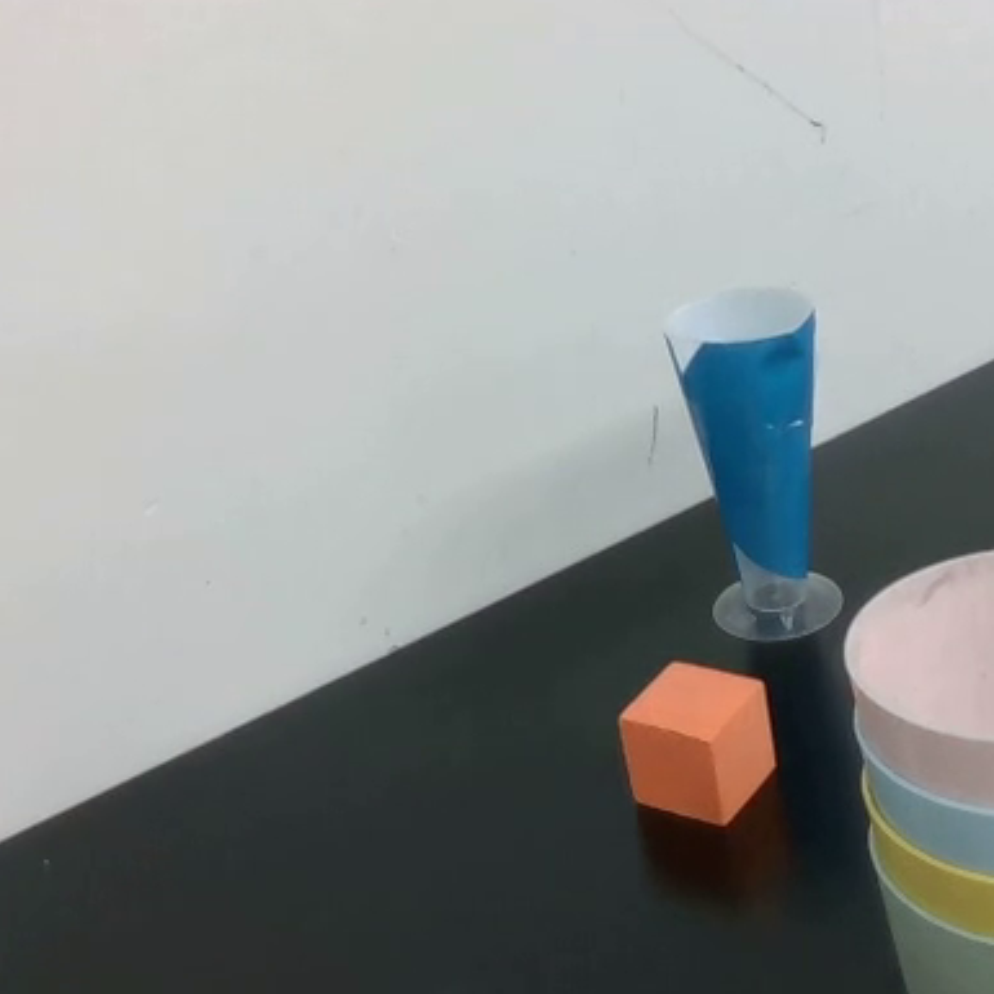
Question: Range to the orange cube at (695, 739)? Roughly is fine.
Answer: 49 cm

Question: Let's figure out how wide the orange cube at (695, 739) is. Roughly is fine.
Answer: 5 cm

